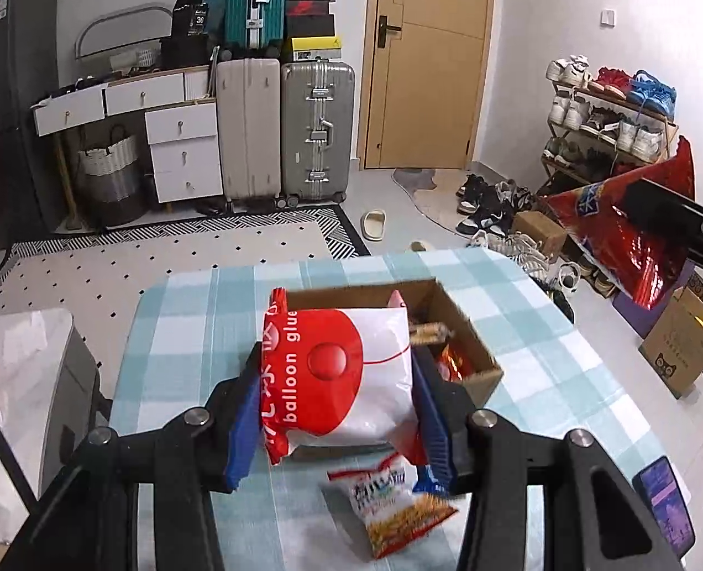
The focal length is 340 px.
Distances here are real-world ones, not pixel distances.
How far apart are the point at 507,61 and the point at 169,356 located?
3.534m

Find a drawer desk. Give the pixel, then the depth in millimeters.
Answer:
[152,122], 1520 millimeters

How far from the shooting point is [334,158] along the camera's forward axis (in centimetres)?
201.8

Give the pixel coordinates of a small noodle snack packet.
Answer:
(395, 504)

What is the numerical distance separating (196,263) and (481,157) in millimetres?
3038

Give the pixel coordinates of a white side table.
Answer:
(20, 371)

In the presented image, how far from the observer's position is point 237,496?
31.2cm

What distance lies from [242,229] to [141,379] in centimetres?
158.9

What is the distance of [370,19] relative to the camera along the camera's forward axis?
2.077m

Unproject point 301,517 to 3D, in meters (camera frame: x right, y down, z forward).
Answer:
(-0.053, 0.255, 0.303)

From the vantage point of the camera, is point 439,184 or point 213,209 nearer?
point 213,209

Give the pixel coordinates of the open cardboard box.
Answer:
[482,386]

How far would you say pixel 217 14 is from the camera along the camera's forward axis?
1456 mm

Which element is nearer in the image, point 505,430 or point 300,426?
point 505,430

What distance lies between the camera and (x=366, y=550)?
0.903 ft

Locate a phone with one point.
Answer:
(666, 504)

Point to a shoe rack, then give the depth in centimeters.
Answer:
(606, 128), 144.2 centimeters

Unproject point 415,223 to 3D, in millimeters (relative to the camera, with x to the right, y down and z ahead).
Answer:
(421, -401, 2142)

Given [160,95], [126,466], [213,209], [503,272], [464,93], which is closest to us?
[126,466]

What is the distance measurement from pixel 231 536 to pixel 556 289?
1.850 m

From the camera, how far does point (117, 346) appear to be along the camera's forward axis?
3.628 feet

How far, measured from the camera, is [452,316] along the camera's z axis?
0.423 meters

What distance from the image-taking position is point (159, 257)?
160.1 centimetres
